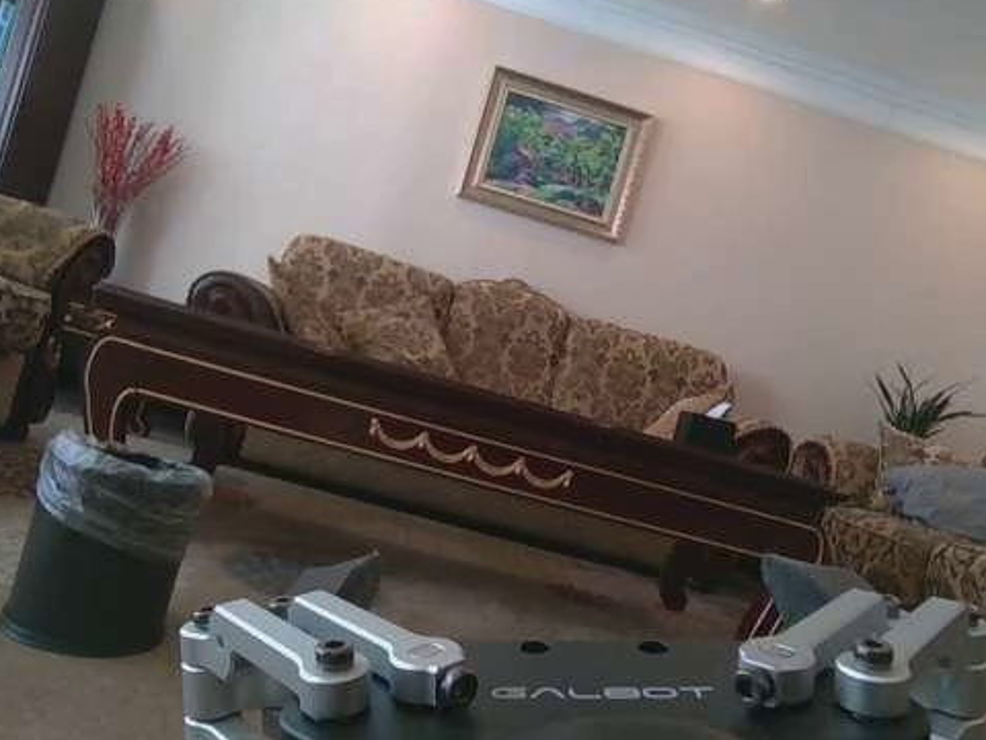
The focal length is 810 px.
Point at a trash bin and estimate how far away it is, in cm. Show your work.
Position in the image: (118, 512)
Opposite edges: (76, 654), (132, 454)
Apparent size = √((132 - 76)² + (654 - 454)²) = 208 px
Physical size ≈ 28.8 cm
Distance from the camera = focal length × physical size / apparent size = 810 × 28.8 / 208 = 112.2 cm
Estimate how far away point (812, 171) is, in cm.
398.6
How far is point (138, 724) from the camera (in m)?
0.98
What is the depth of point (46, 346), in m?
2.28
